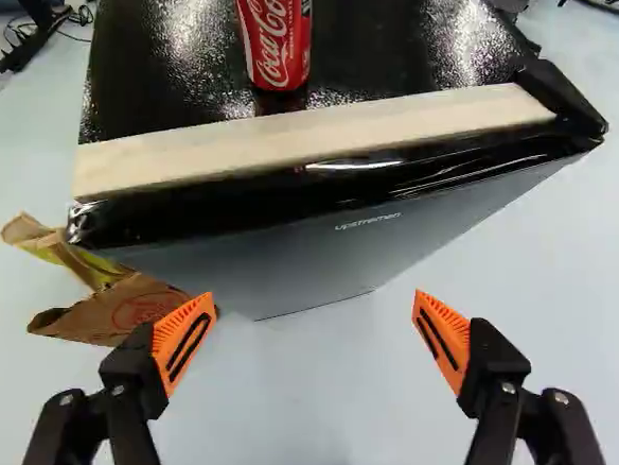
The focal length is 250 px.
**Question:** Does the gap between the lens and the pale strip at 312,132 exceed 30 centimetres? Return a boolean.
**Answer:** False

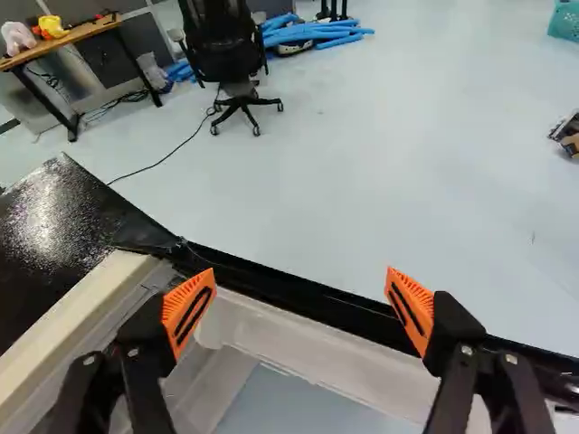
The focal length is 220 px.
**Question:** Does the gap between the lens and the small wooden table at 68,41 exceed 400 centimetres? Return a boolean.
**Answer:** False

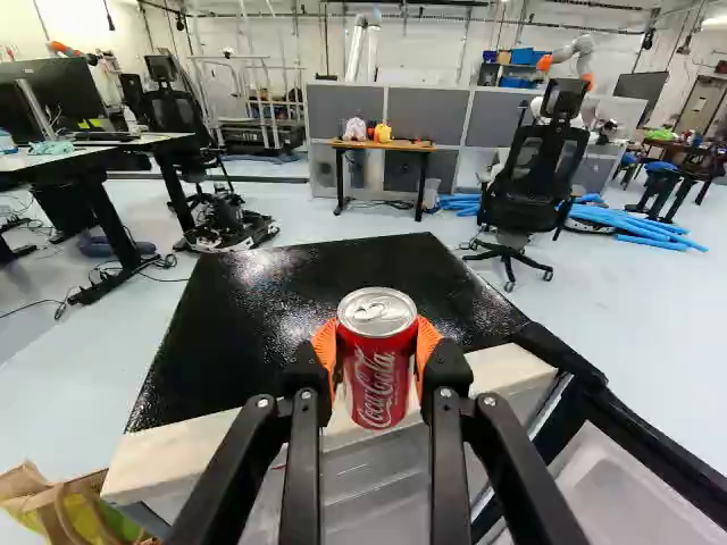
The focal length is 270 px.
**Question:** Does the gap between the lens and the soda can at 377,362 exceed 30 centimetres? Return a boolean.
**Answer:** False

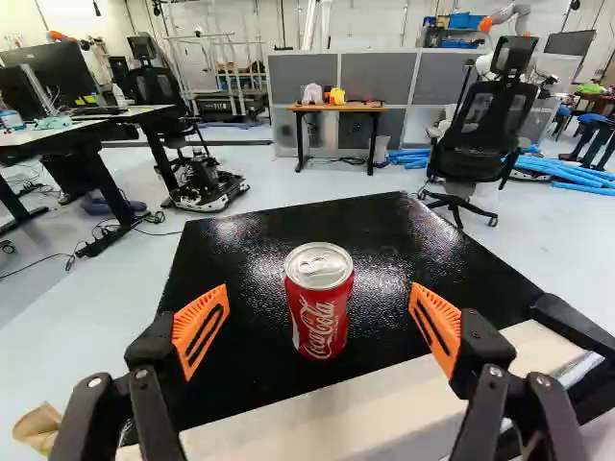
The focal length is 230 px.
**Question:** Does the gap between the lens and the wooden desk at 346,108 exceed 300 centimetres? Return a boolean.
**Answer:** False

